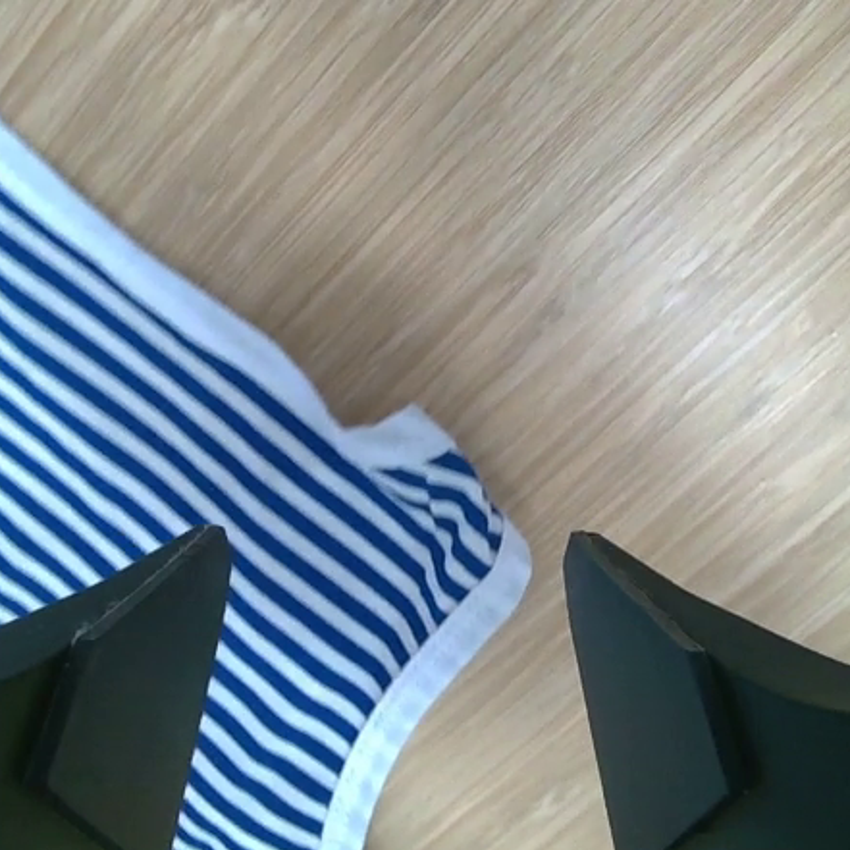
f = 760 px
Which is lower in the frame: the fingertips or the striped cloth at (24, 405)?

The fingertips.

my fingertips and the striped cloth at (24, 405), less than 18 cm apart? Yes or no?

Yes.

